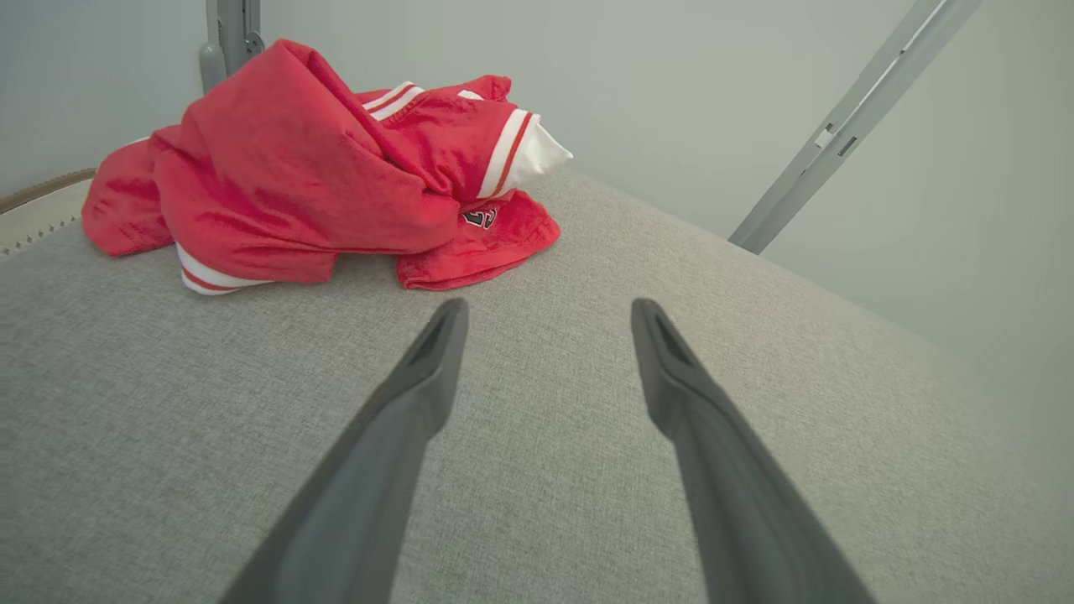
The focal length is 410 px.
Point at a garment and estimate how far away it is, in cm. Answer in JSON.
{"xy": [319, 184], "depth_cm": 18.5}
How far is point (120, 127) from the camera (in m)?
0.519
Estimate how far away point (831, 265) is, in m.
0.791
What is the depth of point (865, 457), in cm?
28.1
